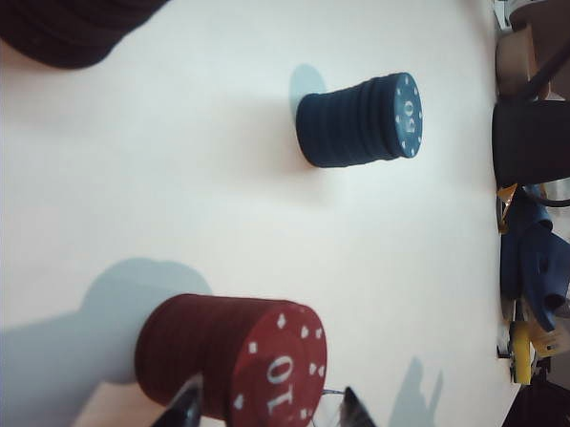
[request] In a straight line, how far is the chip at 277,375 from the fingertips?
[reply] around 2.2 cm
